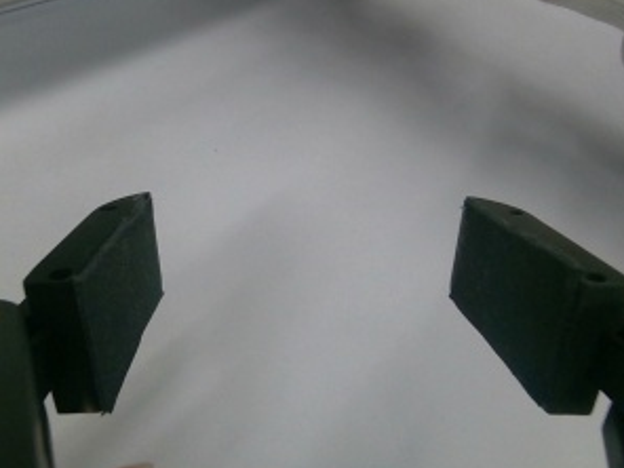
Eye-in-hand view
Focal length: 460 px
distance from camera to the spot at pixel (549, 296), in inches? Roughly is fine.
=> 3 inches
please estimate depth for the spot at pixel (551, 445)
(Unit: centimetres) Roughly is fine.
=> 17 centimetres
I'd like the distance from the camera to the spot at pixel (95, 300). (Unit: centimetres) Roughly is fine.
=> 7 centimetres
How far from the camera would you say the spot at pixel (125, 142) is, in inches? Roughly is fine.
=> 7 inches
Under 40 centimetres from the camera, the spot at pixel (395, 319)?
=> yes
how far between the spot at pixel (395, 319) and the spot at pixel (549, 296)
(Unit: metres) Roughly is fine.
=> 0.10 metres
